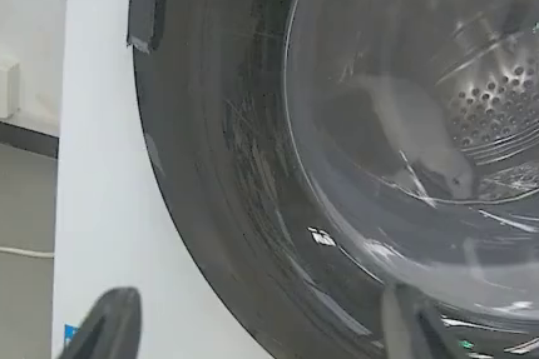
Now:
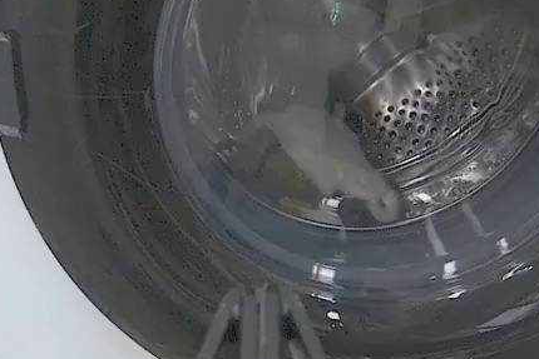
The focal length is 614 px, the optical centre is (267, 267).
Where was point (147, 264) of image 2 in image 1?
[246, 197]
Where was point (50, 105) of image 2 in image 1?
[187, 30]
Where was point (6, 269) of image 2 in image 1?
[107, 183]
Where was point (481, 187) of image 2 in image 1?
out of view
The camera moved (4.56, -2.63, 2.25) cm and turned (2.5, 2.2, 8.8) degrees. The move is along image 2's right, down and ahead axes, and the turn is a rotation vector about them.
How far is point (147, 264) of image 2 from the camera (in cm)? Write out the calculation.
Same point in image 1: (246, 197)
Lens distortion: small
With the camera's turn undone = (246, 197) rotated by (-2.5, -2.2, -8.8) degrees = (214, 230)
Shift in x = 214 - 147 = 67 px
Pixels from centre = 214 - 267 = -53 px
Depth = (focal length * move right - pixels from centre * move ahead) / shift = (614 * 4.56 - (-53) * 2.25) / 67 = (2799.84 - (-119.25)) / 67 = 2919.09 / 67 = 43.6 cm
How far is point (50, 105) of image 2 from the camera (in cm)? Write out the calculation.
Same point in image 1: (187, 30)
Lens distortion: small
With the camera's turn undone = (187, 30) rotated by (-2.5, -2.2, -8.8) degrees = (131, 75)
Shift in x = 131 - 50 = 81 px
Pixels from centre = 131 - 267 = -136 px
Depth = (focal length * move right - pixels from centre * move ahead) / shift = (614 * 4.56 - (-136) * 2.25) / 81 = (2799.84 - (-306)) / 81 = 3105.84 / 81 = 38.3 cm
